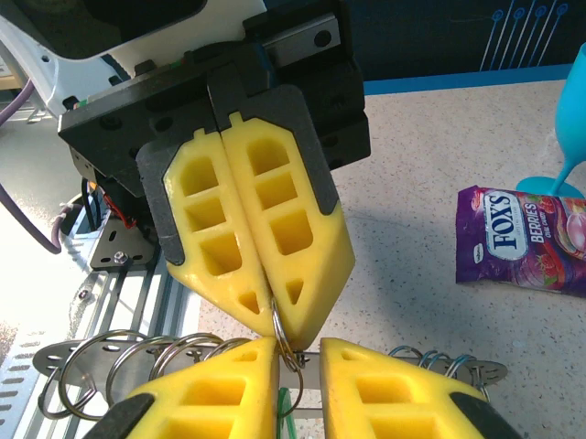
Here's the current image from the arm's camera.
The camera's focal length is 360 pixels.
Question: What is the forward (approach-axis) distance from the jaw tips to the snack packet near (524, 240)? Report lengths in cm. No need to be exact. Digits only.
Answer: 23

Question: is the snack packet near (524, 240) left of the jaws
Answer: No

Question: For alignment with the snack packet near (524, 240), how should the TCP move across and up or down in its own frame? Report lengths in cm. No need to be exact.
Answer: right by 22, down by 9

